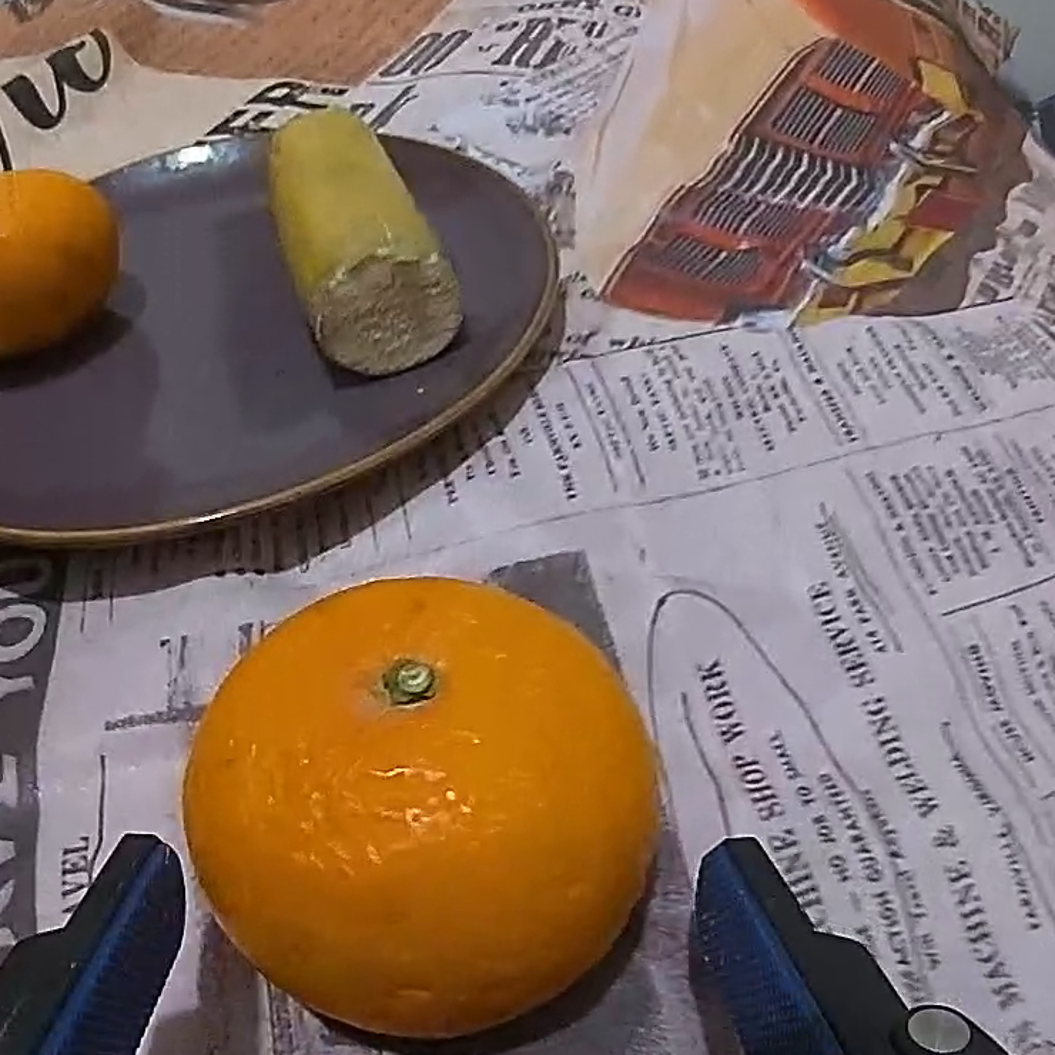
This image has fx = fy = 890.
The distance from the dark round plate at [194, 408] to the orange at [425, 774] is 13.8 cm.
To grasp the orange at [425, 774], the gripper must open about 6.1 cm.
